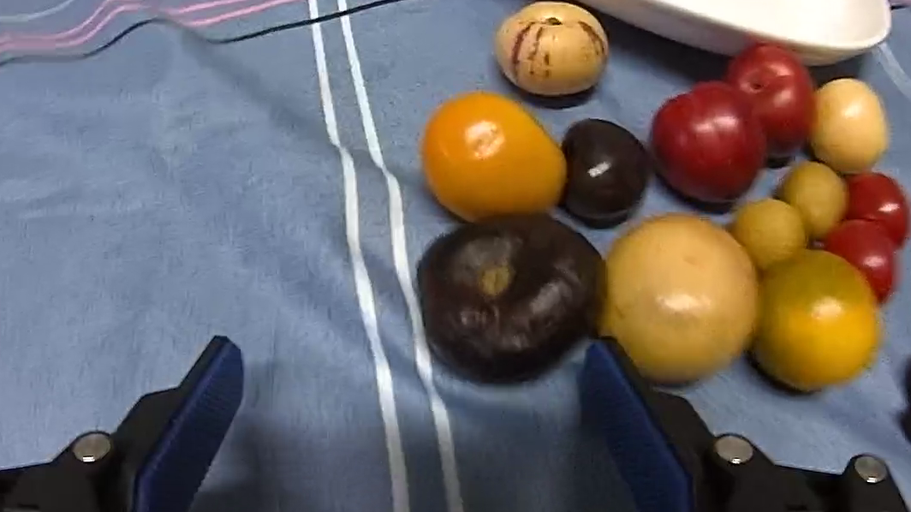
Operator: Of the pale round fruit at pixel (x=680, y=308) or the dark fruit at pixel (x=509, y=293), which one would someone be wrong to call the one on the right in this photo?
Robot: the dark fruit
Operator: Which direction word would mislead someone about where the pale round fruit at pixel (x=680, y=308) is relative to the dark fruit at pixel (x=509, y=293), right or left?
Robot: left
